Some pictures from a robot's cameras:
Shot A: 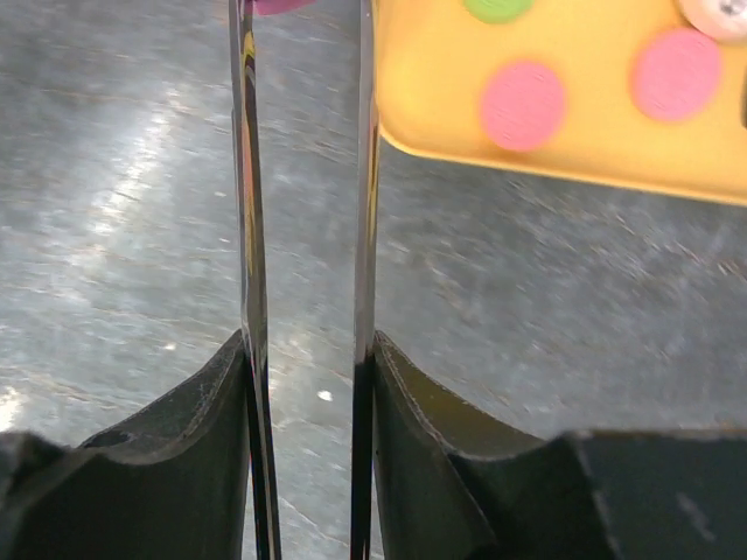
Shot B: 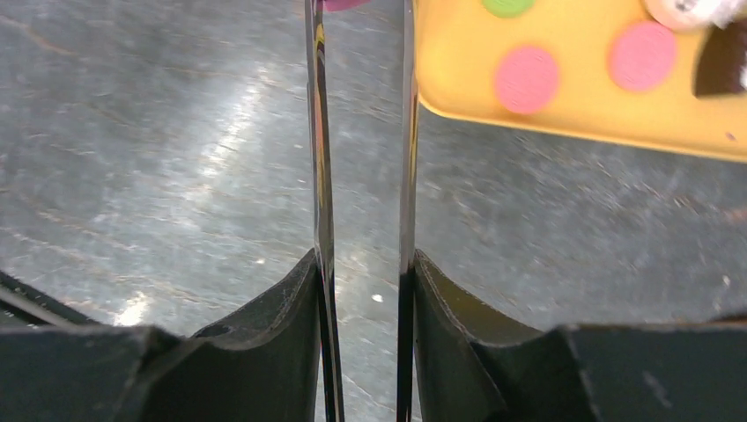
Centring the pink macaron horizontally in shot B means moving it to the left.
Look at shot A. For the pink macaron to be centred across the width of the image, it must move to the left.
